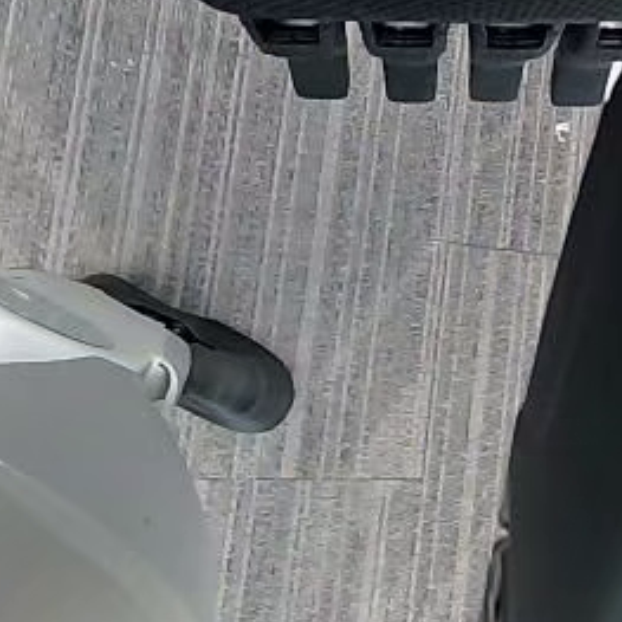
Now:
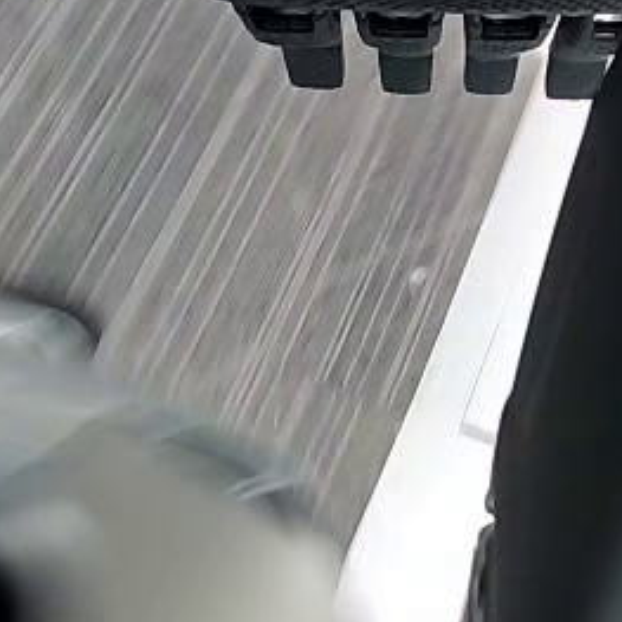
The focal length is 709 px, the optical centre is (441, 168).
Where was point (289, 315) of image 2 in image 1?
[458, 203]
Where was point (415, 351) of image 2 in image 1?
hidden
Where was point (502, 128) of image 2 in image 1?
out of view
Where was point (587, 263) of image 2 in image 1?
on the gripper
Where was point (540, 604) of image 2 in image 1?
on the gripper
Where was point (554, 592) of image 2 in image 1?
on the gripper
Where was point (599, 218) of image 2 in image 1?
on the gripper
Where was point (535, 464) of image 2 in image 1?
on the gripper
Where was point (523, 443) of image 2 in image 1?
on the gripper
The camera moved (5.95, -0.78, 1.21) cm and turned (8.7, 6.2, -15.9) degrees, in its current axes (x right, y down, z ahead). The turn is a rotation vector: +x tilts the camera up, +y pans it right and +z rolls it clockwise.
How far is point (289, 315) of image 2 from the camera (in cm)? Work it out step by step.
In image 1: (458, 203)
Lens distortion: small
Without the rotation = (458, 203) rotated by (-8.7, -6.2, 15.9) degrees = (356, 304)
Disparity in x = 356 − 289 = 67 px
Pixels from centre = 356 − 441 = -85 px
Depth = (focal length × move right − pixels from centre × move ahead) / disparity = (709 × 5.95 − (-85) × 1.21) / 67 = (4218.55 − (-102.85)) / 67 = 4321.4 / 67 = 64.5 cm
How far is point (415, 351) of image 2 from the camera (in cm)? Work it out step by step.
In image 1: hidden, so can't triangulate
Estimated depth ≈ 70.5 cm
